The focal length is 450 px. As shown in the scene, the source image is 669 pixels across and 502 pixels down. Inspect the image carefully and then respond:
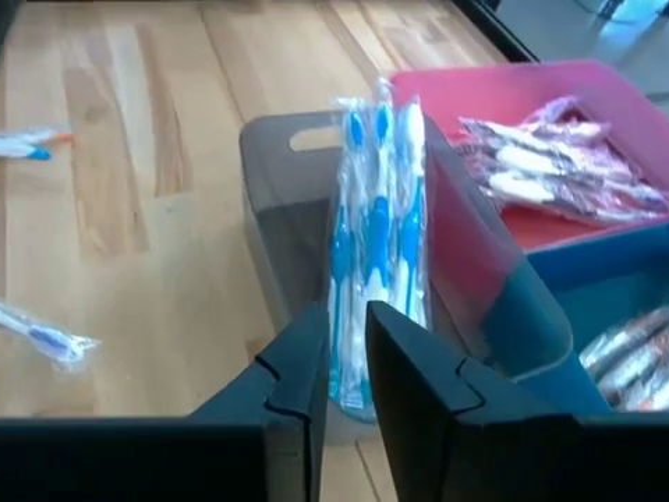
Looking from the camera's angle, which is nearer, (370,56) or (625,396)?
(625,396)

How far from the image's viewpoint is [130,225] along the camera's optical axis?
0.314 meters

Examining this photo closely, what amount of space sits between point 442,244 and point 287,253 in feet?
0.357

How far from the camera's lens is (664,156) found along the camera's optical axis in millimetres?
419

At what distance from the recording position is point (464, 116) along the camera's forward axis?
1.393 ft

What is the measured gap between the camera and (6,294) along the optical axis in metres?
0.266

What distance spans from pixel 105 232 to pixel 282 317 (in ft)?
0.448

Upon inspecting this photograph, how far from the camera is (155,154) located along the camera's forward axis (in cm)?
35.7

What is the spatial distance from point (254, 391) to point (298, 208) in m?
0.293

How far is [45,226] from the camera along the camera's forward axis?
0.299 m

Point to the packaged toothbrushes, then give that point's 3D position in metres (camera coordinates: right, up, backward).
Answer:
(346, 370), at (0.006, -0.063, -0.240)

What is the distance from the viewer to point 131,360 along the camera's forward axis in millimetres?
261

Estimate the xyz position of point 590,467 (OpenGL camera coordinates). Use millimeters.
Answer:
(21, -17, -37)

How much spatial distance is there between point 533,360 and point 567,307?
0.339 feet

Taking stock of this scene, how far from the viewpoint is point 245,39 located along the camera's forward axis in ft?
1.551

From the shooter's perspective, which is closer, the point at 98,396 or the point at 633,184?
the point at 98,396

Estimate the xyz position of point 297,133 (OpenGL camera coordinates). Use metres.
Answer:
(-0.025, 0.079, -0.303)

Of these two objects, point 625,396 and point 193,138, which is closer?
point 625,396
